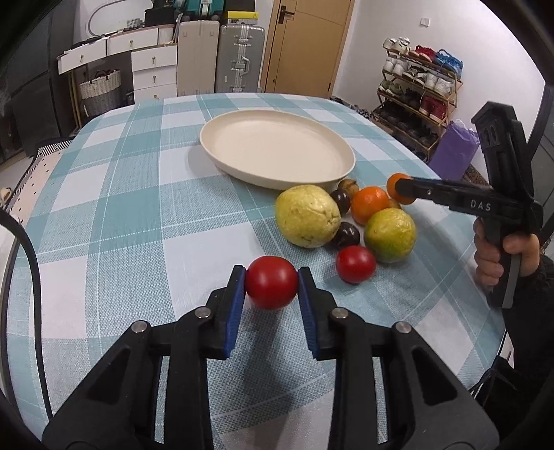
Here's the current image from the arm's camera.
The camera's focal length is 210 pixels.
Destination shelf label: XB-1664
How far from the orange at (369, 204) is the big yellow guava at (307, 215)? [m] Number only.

0.091

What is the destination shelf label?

The destination shelf label is XB-1664.

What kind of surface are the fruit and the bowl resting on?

They are on a table covered with a teal-and-white checked cloth.

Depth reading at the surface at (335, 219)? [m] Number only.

0.174

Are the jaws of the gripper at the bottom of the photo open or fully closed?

The jaws are open, with a gap between their tips.

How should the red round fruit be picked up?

Gently, without squeezing too hard

